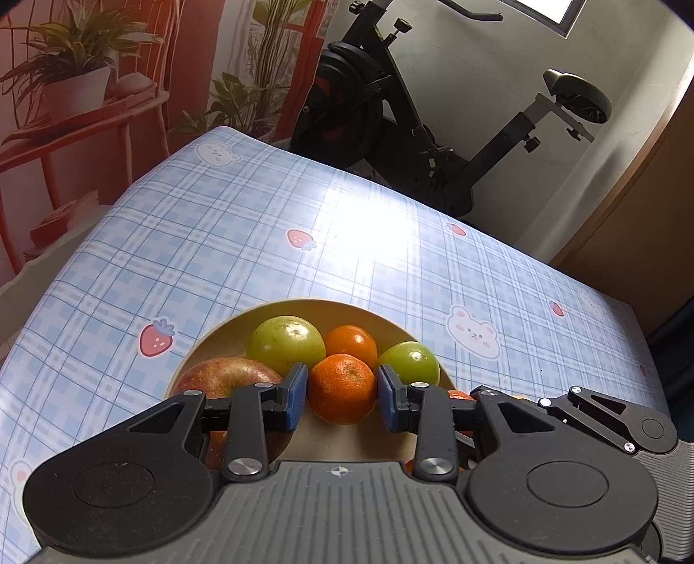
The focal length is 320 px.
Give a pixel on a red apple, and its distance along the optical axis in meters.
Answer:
[217, 377], 0.135 meters

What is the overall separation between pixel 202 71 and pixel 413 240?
620mm

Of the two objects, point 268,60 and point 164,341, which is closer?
point 164,341

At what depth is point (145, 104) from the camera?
1.608ft

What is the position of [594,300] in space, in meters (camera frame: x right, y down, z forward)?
(0.444, 0.013, 0.439)

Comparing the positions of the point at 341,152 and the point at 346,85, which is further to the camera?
the point at 341,152

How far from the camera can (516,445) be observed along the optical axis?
61 mm

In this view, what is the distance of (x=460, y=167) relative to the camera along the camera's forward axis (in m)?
0.88

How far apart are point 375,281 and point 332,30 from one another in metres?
1.06

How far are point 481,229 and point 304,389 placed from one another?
129.5 cm

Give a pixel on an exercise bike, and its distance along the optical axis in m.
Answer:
(416, 129), 0.722 m

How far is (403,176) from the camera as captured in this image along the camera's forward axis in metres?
1.03

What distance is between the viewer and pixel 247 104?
0.73 m

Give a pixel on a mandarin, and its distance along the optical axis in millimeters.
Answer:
[343,388], 133 millimeters

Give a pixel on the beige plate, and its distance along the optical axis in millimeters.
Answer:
[312, 306], 220 millimeters

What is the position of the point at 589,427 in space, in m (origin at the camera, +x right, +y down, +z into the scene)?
(0.134, 0.072, 0.124)

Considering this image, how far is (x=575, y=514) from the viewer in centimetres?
3.6

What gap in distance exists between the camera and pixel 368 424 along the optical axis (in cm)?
20.0

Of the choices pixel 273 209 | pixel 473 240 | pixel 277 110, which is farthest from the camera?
pixel 277 110

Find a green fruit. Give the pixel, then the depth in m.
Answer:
[410,362], 0.190 m

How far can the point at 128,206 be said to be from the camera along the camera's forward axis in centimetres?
25.3

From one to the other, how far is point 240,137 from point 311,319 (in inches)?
12.19
